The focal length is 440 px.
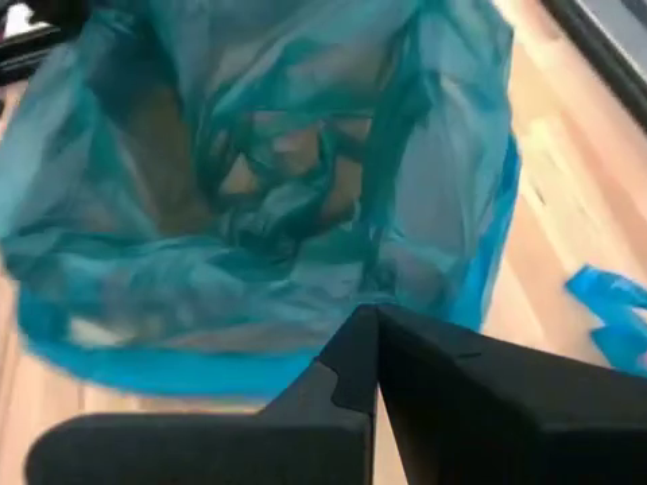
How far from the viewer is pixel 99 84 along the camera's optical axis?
213mm

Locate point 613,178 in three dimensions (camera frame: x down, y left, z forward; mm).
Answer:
(-62, -280, 411)

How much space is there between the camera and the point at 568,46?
0.497 metres

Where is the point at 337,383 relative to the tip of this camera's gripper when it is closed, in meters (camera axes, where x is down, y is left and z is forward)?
(0.003, 0.011, -0.042)

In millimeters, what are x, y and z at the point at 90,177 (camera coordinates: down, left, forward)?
(-31, 109, 205)

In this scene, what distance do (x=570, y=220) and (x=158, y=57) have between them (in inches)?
14.46

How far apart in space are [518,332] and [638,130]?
255 millimetres

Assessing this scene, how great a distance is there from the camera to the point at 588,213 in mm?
399

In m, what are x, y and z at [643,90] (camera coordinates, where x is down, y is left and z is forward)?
(-0.156, -0.330, 0.438)

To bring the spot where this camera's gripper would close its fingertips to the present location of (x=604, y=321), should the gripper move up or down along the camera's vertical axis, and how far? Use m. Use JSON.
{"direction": "down", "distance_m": 0.046}

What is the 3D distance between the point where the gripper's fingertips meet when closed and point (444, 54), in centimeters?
13.3

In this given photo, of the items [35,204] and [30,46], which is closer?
[35,204]

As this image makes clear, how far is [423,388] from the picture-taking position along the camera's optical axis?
0.064 meters

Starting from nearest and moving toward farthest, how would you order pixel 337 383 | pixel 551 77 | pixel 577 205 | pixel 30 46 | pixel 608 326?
1. pixel 337 383
2. pixel 608 326
3. pixel 577 205
4. pixel 551 77
5. pixel 30 46

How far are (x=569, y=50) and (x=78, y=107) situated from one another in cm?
51.7

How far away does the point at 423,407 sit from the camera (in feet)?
0.195

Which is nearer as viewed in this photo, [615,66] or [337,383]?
[337,383]

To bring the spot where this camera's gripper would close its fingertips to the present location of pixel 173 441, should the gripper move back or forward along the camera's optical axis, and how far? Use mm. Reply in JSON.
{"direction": "back", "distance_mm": 73}

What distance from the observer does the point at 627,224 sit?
0.388m

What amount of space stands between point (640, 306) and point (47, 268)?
36.5cm

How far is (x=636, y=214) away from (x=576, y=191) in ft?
0.180

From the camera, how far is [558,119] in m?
0.453

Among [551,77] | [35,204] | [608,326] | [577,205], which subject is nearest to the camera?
[35,204]

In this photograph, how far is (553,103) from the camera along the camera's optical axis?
0.463 meters

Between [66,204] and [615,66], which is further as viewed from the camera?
[615,66]

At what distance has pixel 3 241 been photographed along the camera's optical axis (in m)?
0.181

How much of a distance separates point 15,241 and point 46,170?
0.109 ft
